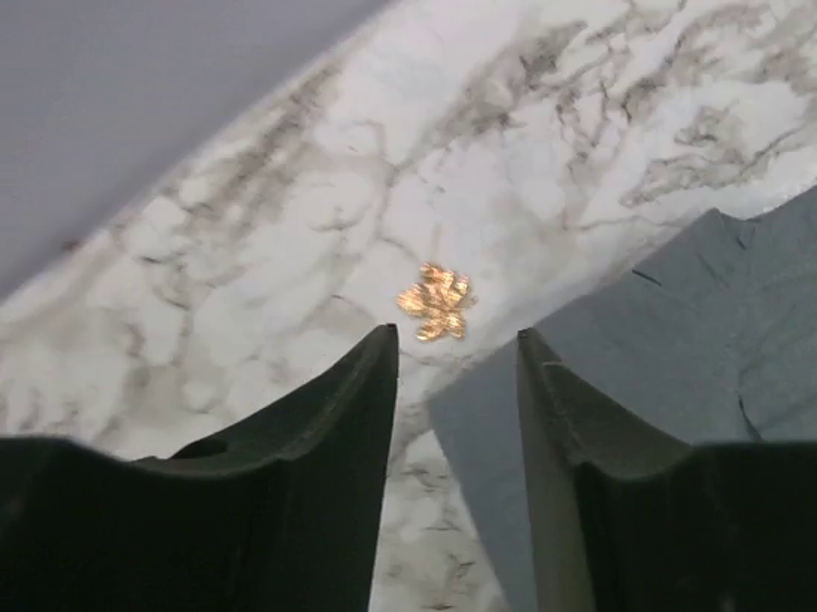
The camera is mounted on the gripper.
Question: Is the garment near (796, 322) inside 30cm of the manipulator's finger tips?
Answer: Yep

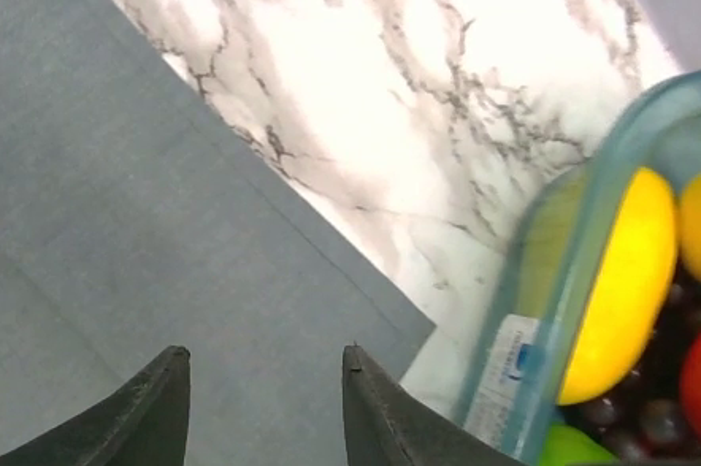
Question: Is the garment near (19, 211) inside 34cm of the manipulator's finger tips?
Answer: Yep

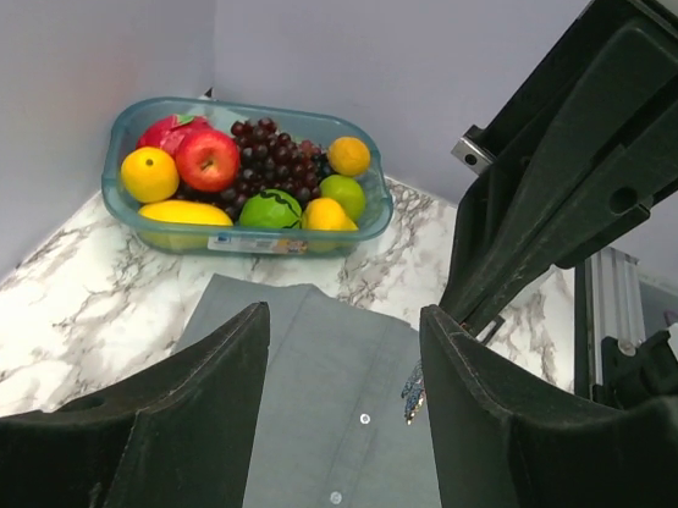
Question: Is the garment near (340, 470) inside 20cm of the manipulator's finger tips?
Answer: Nope

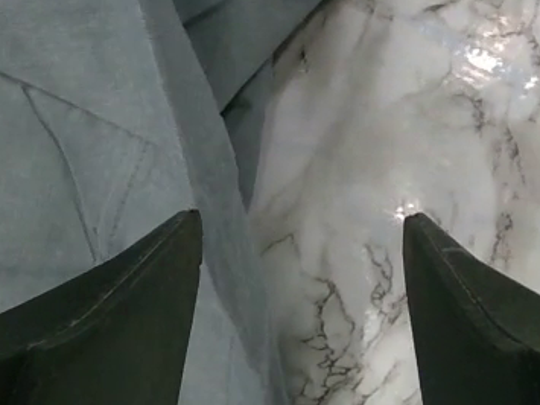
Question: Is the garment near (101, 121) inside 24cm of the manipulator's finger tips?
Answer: Yep

